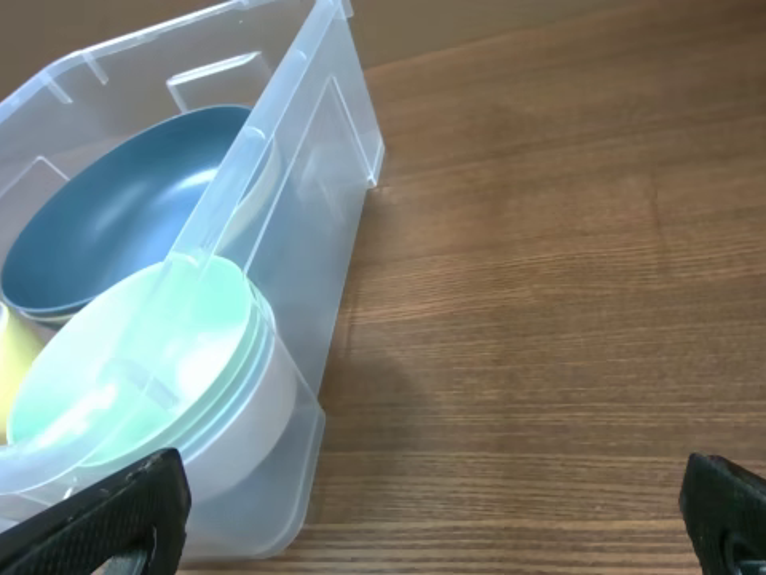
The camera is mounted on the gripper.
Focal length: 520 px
Is the container at (259, 55) further left than the gripper is? yes
How far is it, along the gripper's heading, from the fingertips to the container at (259, 55)? Round it. 39 cm along the approach axis.
